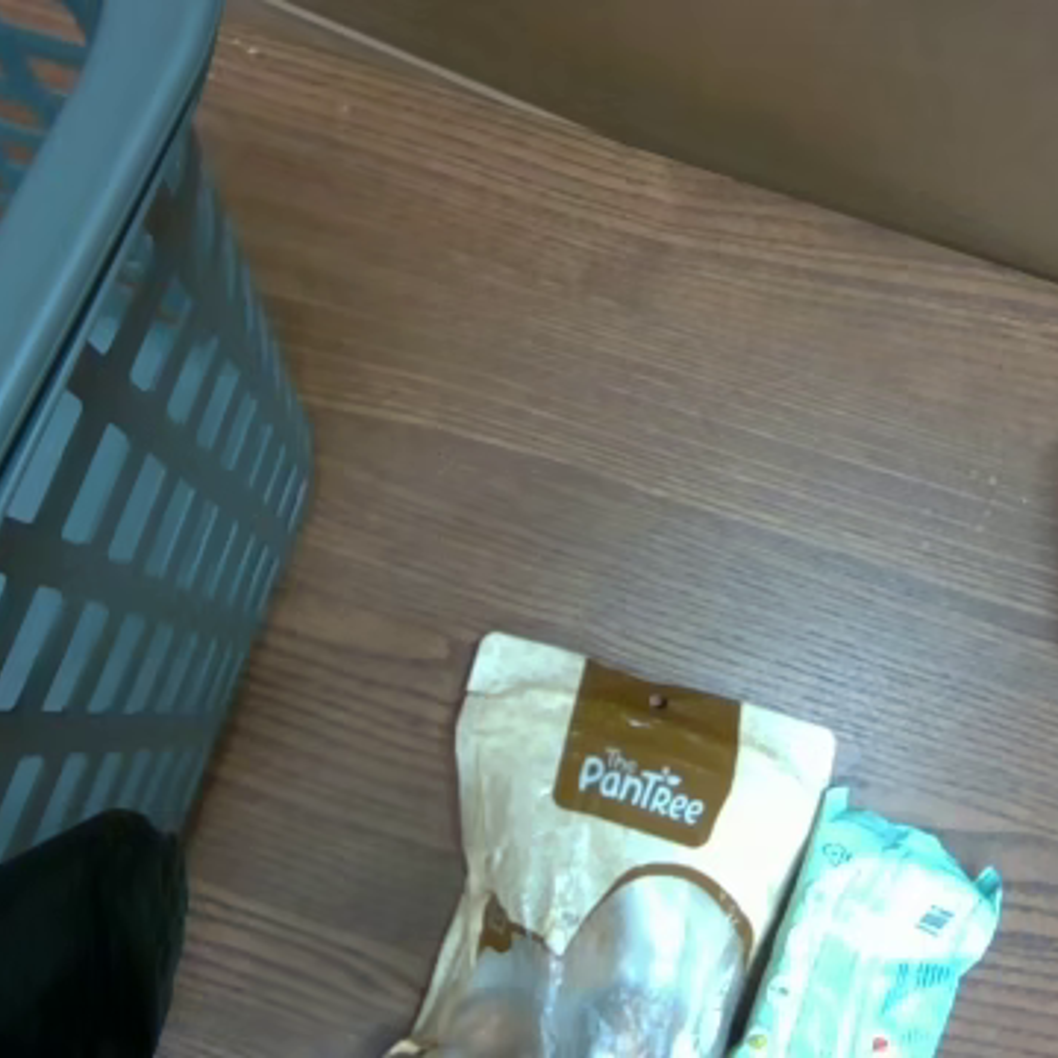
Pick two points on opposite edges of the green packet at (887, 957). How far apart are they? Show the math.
Physical size: about 7.4 cm
Opposite edges: (783, 920), (957, 983)
Size in pixels = sqrt((957 - 783)^2 + (983 - 920)^2) = 185 px
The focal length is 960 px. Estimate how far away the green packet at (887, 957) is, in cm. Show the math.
Distance from the camera = focal length * physical size / size in pixels = 960 * 7.4 / 185 = 38.4 cm
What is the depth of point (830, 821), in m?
0.387
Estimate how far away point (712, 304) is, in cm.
45.1
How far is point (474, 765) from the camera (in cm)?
37.3
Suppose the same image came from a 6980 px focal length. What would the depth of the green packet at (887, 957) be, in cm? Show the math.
Distance from the camera = focal length * physical size / size in pixels = 6980 * 7.4 / 185 = 279.2 cm
